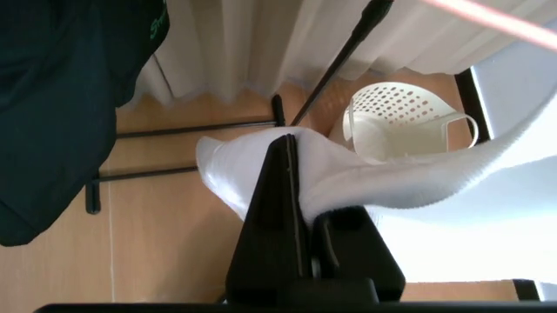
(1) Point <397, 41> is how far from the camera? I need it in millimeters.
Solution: 1051 millimeters
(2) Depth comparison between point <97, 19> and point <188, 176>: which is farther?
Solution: point <188, 176>
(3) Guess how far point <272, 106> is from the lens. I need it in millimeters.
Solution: 1249 millimeters
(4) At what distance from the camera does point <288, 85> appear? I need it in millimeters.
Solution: 1292 millimeters
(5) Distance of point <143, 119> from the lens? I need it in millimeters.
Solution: 1144 millimeters
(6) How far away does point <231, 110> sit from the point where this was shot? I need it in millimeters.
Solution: 1216 millimeters
